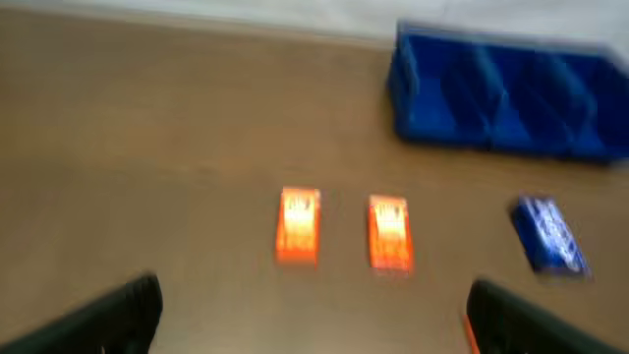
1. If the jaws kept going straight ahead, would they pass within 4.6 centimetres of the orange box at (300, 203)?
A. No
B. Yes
A
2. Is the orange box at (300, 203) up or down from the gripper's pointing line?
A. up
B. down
B
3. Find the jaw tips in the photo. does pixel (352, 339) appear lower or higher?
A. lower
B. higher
A
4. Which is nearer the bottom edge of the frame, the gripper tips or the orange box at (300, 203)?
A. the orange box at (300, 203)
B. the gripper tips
B
